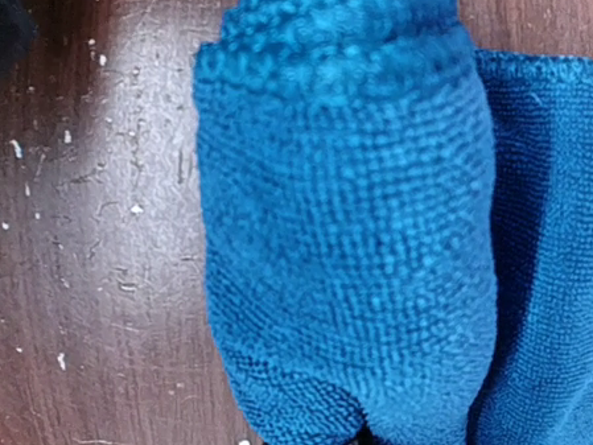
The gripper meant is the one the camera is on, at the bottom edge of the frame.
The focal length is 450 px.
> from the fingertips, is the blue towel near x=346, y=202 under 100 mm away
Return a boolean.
True
